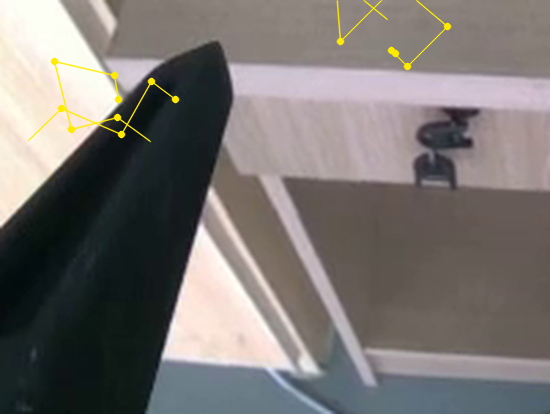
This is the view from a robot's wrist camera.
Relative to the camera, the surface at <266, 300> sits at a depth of 91.3 cm.
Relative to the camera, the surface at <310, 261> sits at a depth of 78.4 cm.
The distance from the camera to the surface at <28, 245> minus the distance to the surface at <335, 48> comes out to -35.8 cm.
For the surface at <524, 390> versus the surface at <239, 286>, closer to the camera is the surface at <239, 286>.
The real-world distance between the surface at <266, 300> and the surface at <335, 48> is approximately 48.6 cm.
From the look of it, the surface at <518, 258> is 103.2 cm from the camera.
